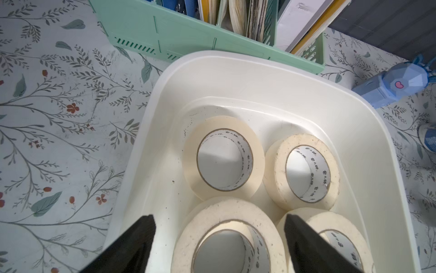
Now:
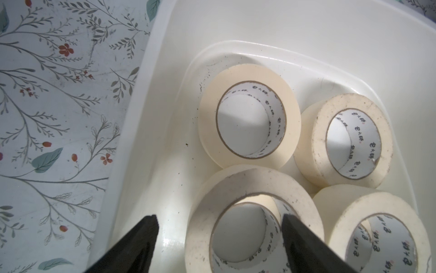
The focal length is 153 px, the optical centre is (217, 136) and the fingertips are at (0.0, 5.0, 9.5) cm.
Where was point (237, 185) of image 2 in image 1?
[212, 214]
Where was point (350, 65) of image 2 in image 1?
[299, 111]
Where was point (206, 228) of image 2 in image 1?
[188, 253]
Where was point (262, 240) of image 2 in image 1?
[242, 265]
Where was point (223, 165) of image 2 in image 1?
[203, 198]
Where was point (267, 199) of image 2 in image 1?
[240, 225]
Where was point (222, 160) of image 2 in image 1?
[202, 194]
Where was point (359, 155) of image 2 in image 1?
[317, 181]
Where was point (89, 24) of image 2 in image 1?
[94, 87]
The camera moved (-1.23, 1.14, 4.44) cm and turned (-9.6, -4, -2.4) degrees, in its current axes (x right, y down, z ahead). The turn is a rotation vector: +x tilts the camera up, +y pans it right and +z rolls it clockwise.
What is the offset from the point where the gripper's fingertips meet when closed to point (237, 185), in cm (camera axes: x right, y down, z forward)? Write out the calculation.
Same point in image 1: (212, 214)
Lens distortion: small
With the camera's turn undone = (212, 214) rotated by (9.6, 4, 2.4) degrees = (220, 184)
Shift in x = 220 - 237 = -17 px
Pixels from centre = 220 - 217 = 3 px
Depth = (focal length * move right - pixels from centre * move ahead) / shift = (153 * (-1.23) - 3 * 4.44) / (-17) = (-188.19 - 13.32) / (-17) = -201.51 / (-17) = 11.9 cm
Right of the camera: about 1.5 cm
Down from the camera: about 3.6 cm
Offset = (right, down, depth) - fingertips = (1.5, 3.6, 11.9) - (0.0, 5.0, 9.5) = (1.5, -1.4, 2.4) cm
Between the fingers? no
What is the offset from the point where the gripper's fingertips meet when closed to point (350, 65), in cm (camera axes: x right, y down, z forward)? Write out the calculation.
Same point in image 1: (299, 111)
Lens distortion: small
With the camera's turn undone = (299, 111) rotated by (9.6, 4, 2.4) degrees = (319, 86)
Shift in x = 319 - 350 = -31 px
Pixels from centre = 319 - 217 = 102 px
Depth = (focal length * move right - pixels from centre * move ahead) / shift = (153 * (-1.23) - 102 * 4.44) / (-31) = (-188.19 - 452.88) / (-31) = -641.07 / (-31) = 20.7 cm
Right of the camera: about 18.0 cm
Down from the camera: about -9.0 cm
Offset = (right, down, depth) - fingertips = (18.0, -9.0, 20.7) - (0.0, 5.0, 9.5) = (18.0, -14.0, 11.2) cm
Between the fingers? no
